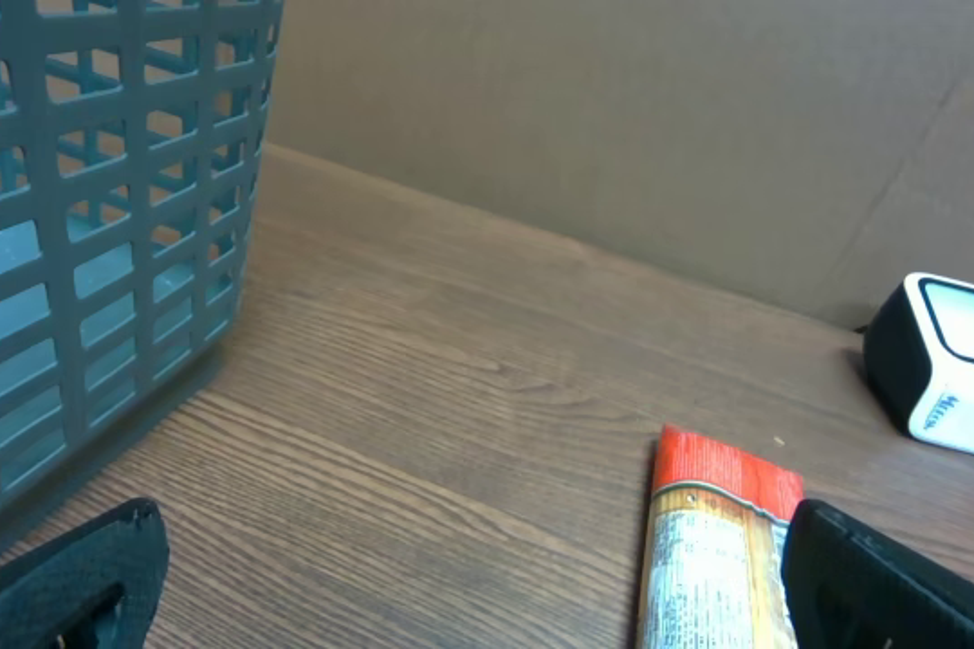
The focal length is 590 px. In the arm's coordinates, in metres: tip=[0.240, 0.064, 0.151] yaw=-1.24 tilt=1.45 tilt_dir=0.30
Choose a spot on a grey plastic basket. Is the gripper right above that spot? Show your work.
Grey plastic basket: at (76, 107)
Spot straight below the gripper: below the image
Offset right in the image ≈ -0.119 m
Offset up in the image ≈ 0.116 m
Image right, in the arm's axes = (cos(yaw), sin(yaw)) = (cos(-1.24), sin(-1.24)) = (0.325, -0.946)
Image up, in the arm's axes = (-sin(yaw), cos(yaw)) = (0.946, 0.325)
Move = offset right × image right + offset up × image up = -0.119 × (0.325, -0.946) + 0.116 × (0.946, 0.325) = (0.071, 0.150) m
New position = tip + move = (0.240, 0.064) + (0.071, 0.150) = (0.311, 0.214) m
Distance to move = √(0.071² + 0.150²) = 0.166 m
Lined up (within 0.02 m)? 0.166 ≥ 0.02, so no
